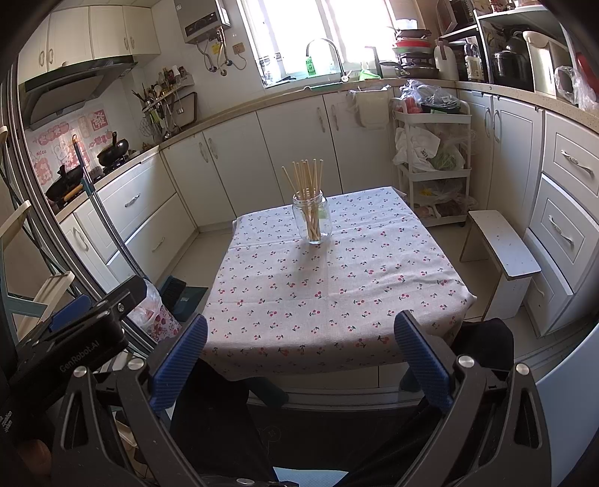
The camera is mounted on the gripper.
1. I'd like to know the width of the jar seen at column 310, row 214. Tell me briefly.
Just about 3.2in.
2. Please report the distance between the lens and the jar seen at column 310, row 214. Tell me briefly.
Approximately 20.1in.
3. I need the actual distance from the jar seen at column 310, row 214 to the cloth seen at column 290, row 305, not the on-screen one. Tell me briefly.
Estimated: 8.2in.
